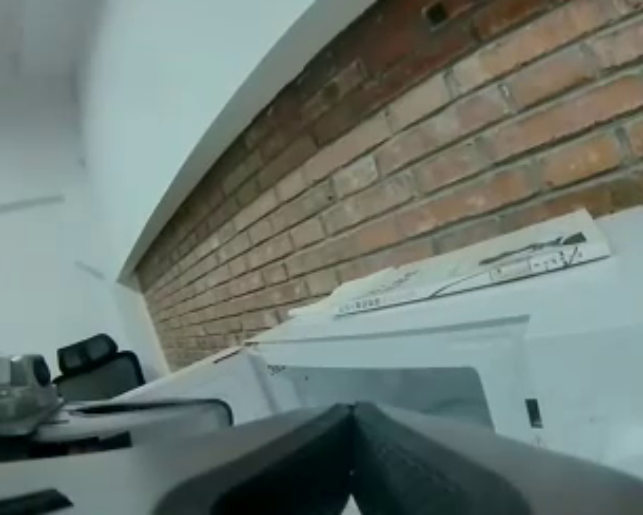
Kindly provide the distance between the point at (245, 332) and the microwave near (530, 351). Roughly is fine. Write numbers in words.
one thousand forty-three millimetres
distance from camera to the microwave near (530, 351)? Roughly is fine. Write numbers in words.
one hundred twenty-seven millimetres
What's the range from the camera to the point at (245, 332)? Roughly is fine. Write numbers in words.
one thousand eighty-two millimetres
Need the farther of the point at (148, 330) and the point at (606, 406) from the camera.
the point at (148, 330)
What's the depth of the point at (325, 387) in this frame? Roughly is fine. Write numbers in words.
four hundred forty-five millimetres
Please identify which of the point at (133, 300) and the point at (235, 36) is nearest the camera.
the point at (235, 36)
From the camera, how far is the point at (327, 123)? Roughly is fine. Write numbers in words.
six hundred ten millimetres
